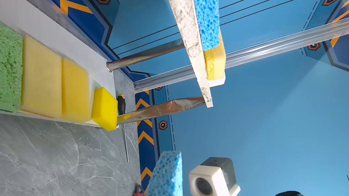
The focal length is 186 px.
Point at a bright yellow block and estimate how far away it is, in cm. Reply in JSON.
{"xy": [104, 109], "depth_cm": 45.9}
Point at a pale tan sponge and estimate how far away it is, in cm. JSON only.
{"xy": [41, 76], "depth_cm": 31.2}
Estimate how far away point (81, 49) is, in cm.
45.8
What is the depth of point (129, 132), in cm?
76.6
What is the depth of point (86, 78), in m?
0.411
